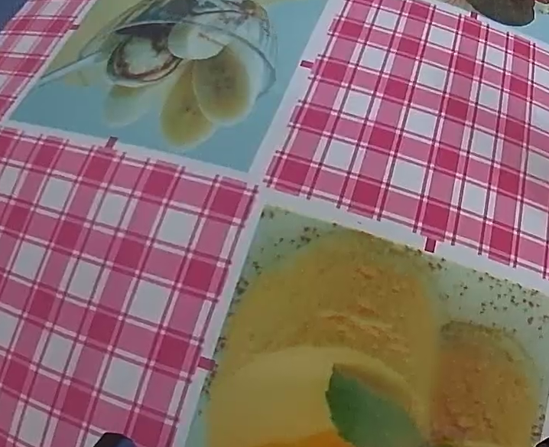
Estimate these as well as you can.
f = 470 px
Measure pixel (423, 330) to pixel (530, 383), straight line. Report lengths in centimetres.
4.4 cm.
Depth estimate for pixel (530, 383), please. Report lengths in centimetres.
13.6 cm.
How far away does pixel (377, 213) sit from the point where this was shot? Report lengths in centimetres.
16.1 cm.
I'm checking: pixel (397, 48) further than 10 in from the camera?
No.
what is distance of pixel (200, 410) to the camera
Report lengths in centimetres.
13.5 cm.
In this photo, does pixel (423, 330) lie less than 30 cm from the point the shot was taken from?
Yes.
